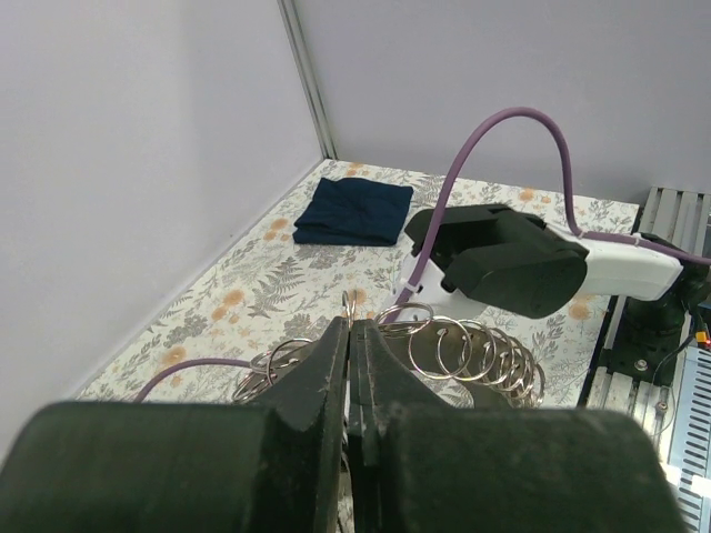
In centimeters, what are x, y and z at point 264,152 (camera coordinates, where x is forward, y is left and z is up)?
(97.5, 21.1, 27.1)

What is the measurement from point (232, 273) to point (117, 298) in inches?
8.24

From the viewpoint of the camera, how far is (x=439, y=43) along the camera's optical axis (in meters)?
0.809

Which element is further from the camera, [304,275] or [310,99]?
[310,99]

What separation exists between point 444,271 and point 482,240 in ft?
0.209

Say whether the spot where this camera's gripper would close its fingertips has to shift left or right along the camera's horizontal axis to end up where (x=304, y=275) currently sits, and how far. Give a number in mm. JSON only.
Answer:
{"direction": "left", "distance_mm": 96}

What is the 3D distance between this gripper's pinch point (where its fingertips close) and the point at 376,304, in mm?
576

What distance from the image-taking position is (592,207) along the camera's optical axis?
77.5 centimetres

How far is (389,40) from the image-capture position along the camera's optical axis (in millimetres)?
856

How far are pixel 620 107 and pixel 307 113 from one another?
66.7 cm

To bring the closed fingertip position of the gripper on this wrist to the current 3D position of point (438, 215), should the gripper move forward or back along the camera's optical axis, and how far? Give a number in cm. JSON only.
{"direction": "forward", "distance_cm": 18.4}

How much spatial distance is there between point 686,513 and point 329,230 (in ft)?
2.192

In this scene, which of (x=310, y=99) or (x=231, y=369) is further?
(x=310, y=99)

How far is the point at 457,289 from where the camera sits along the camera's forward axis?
31.2cm

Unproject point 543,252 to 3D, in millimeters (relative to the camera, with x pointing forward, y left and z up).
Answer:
(323, -139, 15)

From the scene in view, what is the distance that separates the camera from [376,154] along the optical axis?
108.0 cm

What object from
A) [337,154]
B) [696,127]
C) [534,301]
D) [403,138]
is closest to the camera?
[534,301]

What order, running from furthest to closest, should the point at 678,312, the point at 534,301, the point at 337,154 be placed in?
1. the point at 337,154
2. the point at 678,312
3. the point at 534,301

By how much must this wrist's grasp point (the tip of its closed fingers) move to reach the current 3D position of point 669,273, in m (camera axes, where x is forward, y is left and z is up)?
(0.301, -0.331, 0.017)

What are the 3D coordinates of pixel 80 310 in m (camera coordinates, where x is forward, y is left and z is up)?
(0.720, 0.467, -0.064)

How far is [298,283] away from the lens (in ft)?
2.625

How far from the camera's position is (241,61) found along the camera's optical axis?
2.819 feet

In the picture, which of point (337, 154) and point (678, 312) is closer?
point (678, 312)

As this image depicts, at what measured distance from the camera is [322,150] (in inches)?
44.64

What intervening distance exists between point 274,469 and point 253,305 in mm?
770

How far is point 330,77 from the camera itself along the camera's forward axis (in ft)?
3.256
